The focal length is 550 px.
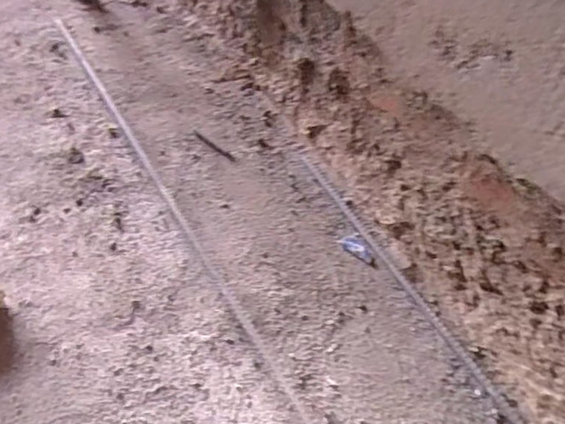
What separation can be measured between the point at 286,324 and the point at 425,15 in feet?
1.16

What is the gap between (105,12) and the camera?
1.03 m

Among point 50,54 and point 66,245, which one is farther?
point 50,54

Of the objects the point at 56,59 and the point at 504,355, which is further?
the point at 56,59

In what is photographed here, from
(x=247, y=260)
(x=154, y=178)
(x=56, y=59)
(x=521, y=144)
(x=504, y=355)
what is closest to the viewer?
(x=521, y=144)

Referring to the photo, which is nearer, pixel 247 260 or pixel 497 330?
pixel 497 330

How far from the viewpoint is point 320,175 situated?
786mm

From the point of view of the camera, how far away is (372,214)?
2.390ft

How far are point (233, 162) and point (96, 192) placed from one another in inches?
7.79

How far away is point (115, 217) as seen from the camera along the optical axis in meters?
0.71

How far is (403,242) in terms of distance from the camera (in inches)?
27.42

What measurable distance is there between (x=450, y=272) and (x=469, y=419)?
0.523ft

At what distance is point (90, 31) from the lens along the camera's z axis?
98.2cm

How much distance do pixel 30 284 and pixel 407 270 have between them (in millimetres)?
452

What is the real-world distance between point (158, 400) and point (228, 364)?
8.4cm

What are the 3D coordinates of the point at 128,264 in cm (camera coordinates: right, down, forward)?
(-18.7, 6.5, 66.1)

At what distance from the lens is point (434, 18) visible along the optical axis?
0.51m

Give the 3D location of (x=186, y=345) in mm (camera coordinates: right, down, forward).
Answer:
(-106, 147, 605)

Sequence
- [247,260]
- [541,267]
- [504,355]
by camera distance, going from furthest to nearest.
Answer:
1. [247,260]
2. [504,355]
3. [541,267]

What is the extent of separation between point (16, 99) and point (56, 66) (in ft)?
0.33

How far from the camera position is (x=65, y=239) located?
2.221ft

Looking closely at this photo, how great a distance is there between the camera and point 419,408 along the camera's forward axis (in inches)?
23.04

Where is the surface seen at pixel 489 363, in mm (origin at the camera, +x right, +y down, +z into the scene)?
(226, 166, 624)
